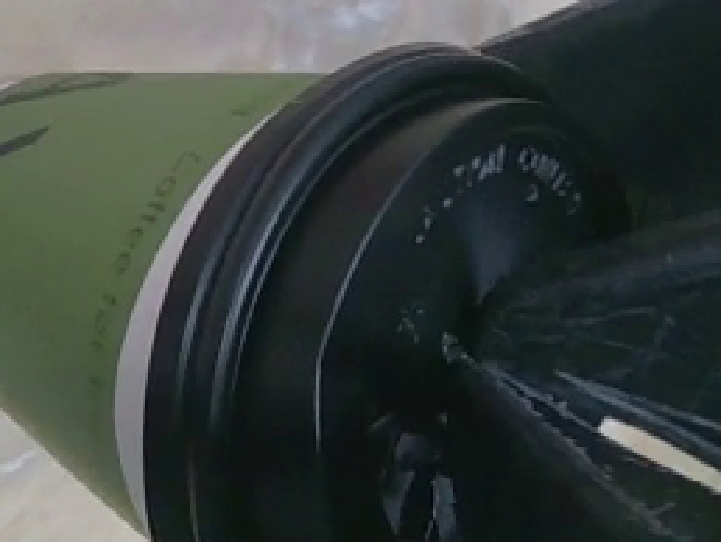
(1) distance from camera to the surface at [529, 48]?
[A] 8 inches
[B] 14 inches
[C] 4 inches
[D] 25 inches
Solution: [A] 8 inches
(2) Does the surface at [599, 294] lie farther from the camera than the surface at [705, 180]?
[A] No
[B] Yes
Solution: [A] No
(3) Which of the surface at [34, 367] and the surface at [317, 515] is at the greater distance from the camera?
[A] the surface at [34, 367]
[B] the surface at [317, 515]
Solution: [A] the surface at [34, 367]
